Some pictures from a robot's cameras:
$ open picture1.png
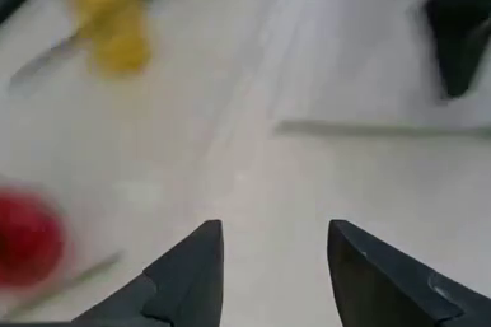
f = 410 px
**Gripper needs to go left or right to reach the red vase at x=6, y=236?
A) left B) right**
A

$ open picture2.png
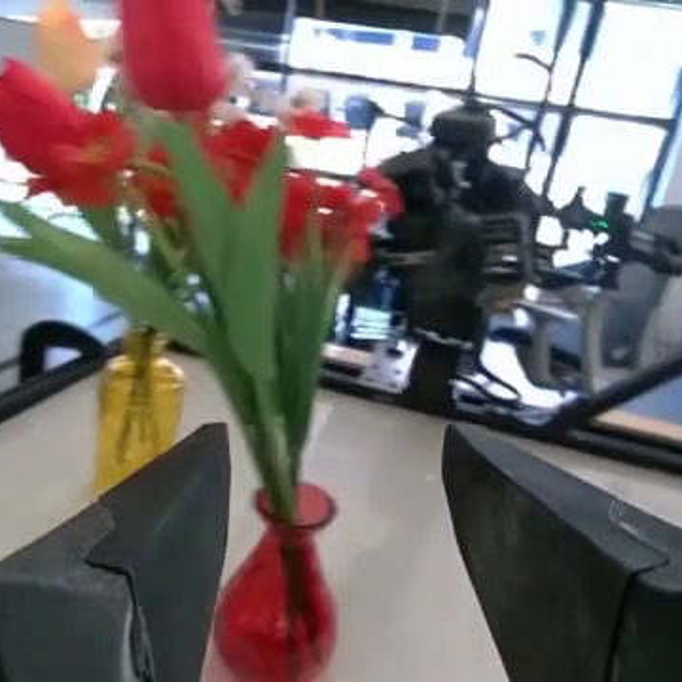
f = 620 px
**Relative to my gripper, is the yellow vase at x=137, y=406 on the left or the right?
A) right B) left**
B

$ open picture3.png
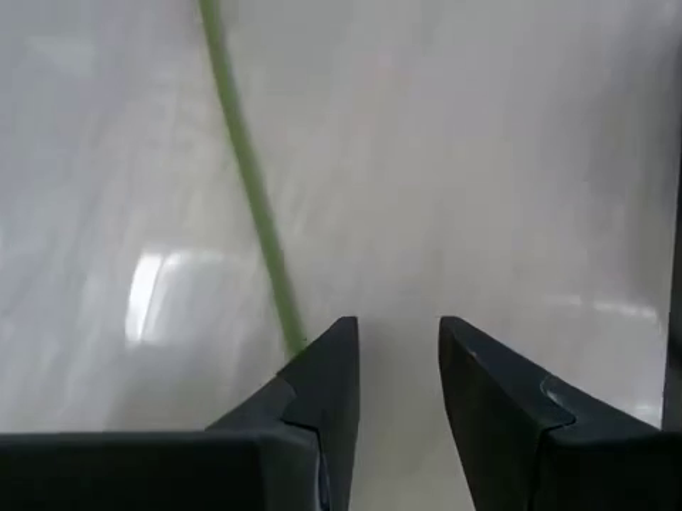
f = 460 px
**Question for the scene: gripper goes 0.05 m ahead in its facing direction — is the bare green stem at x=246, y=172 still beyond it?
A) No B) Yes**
A

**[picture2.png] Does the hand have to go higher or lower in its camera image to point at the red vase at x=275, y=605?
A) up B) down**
B

